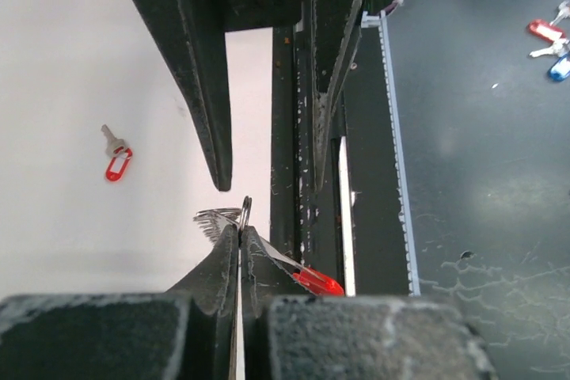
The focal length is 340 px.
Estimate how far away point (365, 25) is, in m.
0.48
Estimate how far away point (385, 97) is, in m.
0.45
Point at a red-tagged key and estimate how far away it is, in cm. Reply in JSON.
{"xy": [115, 172], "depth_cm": 43.0}
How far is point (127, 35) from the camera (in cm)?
50.1
